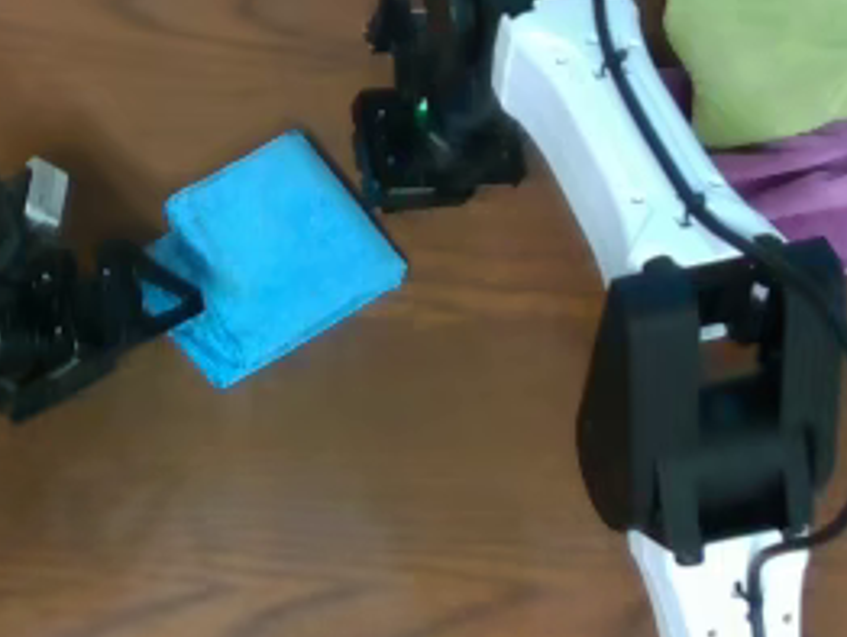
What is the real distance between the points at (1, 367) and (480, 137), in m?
0.30
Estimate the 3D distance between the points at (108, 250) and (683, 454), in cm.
33.4
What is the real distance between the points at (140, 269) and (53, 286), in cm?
5.3
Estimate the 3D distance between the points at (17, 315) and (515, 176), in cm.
32.2
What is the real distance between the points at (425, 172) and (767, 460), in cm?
32.6
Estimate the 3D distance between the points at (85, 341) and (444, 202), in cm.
26.1
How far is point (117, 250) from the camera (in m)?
0.80
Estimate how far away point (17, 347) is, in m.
0.80
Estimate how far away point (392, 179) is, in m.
0.88
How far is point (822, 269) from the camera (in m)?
0.59
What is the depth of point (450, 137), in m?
0.85
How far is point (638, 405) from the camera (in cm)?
60.2
